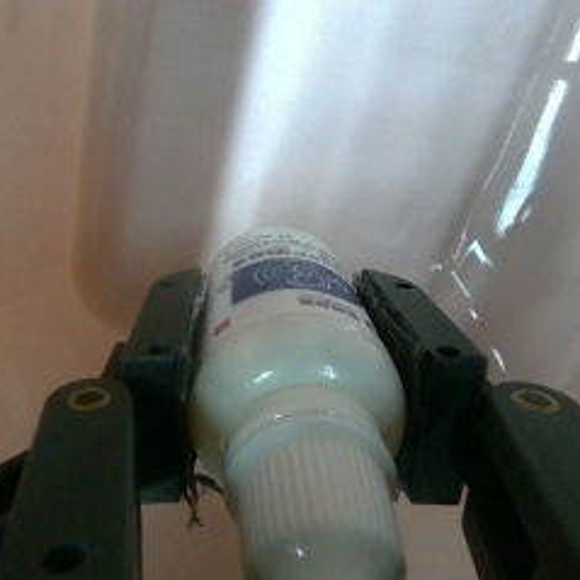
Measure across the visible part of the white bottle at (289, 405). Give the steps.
Actual span ≈ 3.1 cm
Edges: (192, 405), (404, 405)
Span in pixels = 404 − 192 = 212 px
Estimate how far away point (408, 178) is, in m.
0.127
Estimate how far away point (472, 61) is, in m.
0.114
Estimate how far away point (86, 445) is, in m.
0.064
